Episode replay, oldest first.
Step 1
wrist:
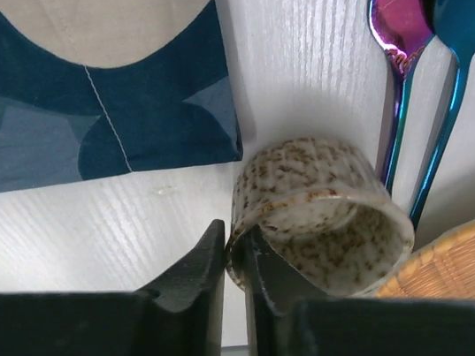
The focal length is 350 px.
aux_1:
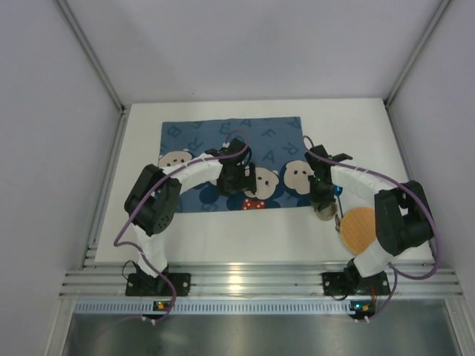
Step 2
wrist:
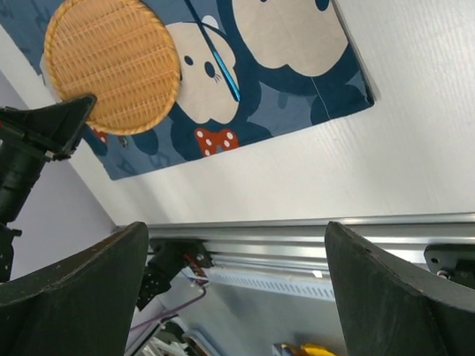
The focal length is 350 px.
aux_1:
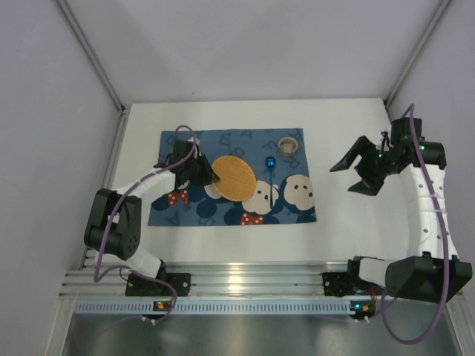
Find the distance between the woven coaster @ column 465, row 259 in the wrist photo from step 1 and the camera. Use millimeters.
172 mm
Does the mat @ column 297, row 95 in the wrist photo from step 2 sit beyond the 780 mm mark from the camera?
No
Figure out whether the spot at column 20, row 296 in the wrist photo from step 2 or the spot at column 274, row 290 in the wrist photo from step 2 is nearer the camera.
The spot at column 20, row 296 in the wrist photo from step 2
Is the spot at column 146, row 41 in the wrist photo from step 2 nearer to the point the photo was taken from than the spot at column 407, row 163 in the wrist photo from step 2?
No
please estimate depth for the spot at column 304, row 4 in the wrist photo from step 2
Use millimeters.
298 mm
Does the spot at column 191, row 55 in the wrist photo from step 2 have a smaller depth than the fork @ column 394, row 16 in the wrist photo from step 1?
No
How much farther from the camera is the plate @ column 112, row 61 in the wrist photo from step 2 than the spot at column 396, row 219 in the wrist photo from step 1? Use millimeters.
337 mm
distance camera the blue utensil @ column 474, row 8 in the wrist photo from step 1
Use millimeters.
100 mm
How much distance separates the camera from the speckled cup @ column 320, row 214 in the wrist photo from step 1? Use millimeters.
154 mm
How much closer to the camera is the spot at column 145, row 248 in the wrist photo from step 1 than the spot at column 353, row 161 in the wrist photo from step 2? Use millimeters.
177 mm
